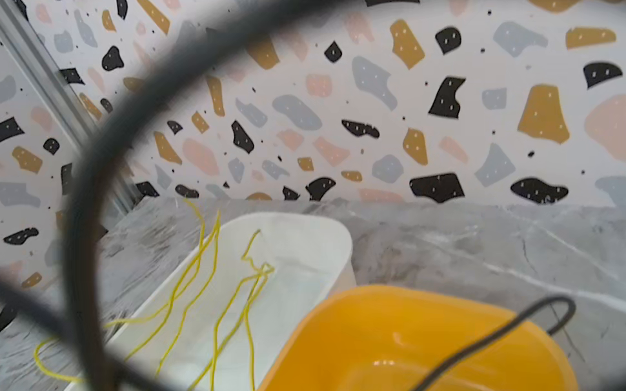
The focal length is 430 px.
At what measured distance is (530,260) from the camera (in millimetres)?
348

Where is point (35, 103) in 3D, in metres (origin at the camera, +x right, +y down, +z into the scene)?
(-0.400, -0.123, 0.654)

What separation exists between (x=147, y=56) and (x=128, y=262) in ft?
0.809

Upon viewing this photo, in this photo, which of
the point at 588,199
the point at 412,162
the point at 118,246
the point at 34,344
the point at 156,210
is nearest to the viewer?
the point at 588,199

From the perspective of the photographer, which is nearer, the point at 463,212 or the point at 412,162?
the point at 463,212

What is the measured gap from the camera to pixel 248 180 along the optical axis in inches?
23.84

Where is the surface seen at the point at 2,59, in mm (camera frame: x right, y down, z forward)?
(-423, -173, 619)

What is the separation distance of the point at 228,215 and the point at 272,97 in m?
0.165

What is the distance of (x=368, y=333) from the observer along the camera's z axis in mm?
301

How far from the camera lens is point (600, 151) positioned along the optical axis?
36.6 cm

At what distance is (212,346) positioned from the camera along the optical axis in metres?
0.394

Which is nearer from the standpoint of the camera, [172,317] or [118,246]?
[172,317]

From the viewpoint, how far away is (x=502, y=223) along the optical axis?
391 mm

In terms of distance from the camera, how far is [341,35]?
42.0 centimetres

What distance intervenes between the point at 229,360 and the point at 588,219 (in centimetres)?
32.7

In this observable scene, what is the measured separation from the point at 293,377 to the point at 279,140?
31.4 cm

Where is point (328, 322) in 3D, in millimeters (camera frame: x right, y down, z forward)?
(11, 81, 292)

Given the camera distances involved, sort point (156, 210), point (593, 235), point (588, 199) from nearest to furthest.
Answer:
point (593, 235), point (588, 199), point (156, 210)

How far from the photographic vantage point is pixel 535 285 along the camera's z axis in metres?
0.328

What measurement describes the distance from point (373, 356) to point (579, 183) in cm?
24.6

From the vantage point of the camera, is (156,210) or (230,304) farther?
(156,210)

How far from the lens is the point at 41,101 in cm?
65.9

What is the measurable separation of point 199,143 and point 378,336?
15.70 inches
